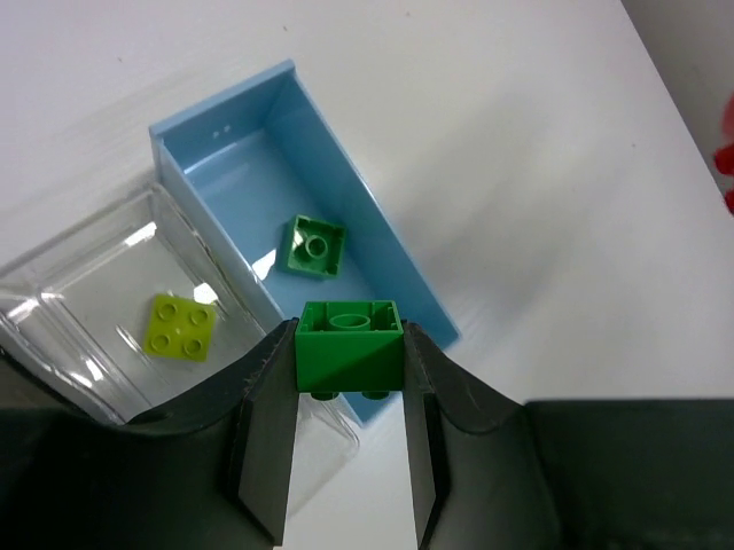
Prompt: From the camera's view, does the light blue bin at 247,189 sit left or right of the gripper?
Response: left

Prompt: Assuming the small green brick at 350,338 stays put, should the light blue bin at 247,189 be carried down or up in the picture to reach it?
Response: down

